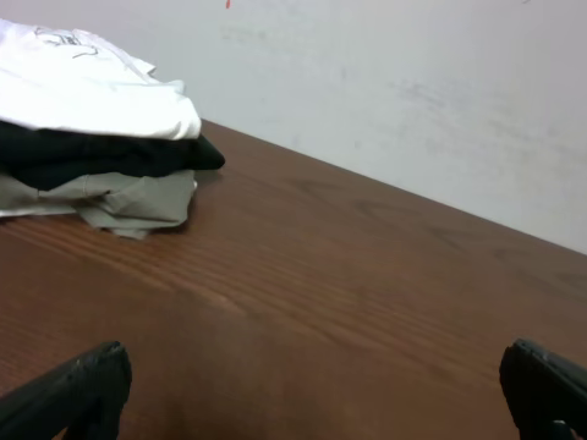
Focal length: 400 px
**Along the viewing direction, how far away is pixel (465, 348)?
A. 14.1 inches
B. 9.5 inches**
A

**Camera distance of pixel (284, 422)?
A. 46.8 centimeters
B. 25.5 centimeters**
B

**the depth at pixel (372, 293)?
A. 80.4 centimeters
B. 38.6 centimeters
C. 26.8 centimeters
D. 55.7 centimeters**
B

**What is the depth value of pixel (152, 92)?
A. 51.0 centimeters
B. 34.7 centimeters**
B

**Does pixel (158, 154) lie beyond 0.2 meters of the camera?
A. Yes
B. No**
A

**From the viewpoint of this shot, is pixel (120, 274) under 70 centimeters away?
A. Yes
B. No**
A

